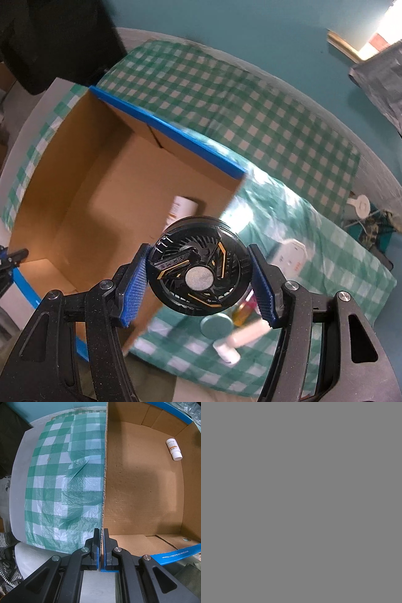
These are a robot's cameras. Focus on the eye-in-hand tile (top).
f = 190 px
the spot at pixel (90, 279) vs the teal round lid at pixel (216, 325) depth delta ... 2.7 inches
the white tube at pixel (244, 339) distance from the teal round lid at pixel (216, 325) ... 2.7 inches
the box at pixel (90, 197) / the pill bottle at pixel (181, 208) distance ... 6.5 inches
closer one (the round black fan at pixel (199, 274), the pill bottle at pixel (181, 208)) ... the round black fan
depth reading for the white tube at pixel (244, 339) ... 8.7 inches
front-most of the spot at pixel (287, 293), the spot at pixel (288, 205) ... the spot at pixel (287, 293)
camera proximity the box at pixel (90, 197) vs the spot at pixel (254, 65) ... the box at pixel (90, 197)
